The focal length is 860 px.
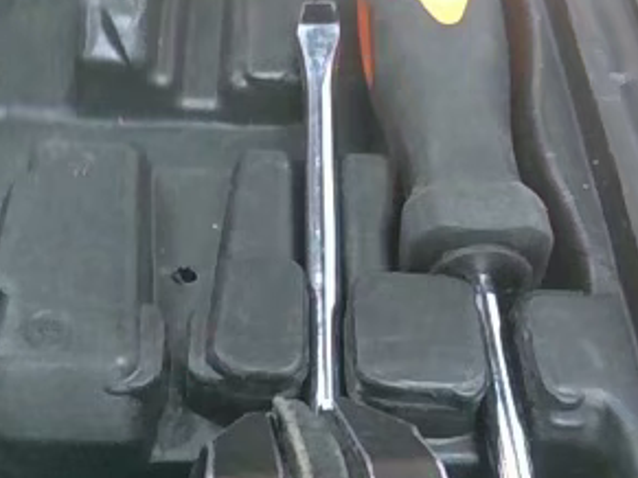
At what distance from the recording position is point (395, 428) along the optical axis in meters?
0.09

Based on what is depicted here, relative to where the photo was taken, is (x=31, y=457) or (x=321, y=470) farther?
(x=31, y=457)

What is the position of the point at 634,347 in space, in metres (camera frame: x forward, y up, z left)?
(0.120, -0.015, -0.043)

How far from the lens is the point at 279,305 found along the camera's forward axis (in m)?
0.12

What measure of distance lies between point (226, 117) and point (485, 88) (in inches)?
1.94

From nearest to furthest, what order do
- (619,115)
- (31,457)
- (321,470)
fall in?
(321,470)
(31,457)
(619,115)

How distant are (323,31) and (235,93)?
0.064 feet

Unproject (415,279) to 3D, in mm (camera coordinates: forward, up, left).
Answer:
(126, -6, -14)

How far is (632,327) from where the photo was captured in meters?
0.12

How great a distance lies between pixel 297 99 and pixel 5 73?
0.188 ft

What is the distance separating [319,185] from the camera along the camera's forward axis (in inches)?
5.32

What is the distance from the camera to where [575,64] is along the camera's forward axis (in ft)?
0.50

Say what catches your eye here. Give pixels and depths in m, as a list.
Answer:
- slim flat screwdriver [312,183]: 0.136 m

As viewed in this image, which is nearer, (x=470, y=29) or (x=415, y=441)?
(x=415, y=441)

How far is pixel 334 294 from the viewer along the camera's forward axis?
124mm

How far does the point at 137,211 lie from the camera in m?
0.13

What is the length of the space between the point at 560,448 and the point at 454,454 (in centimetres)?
1.4

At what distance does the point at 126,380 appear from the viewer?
0.11 m
